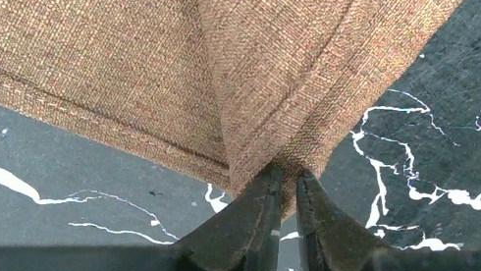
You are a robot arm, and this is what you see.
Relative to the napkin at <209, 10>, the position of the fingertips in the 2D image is lower.
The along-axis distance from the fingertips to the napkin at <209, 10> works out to 2.4 cm.
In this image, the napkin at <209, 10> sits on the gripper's left.
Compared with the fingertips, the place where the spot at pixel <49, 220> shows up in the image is lower.
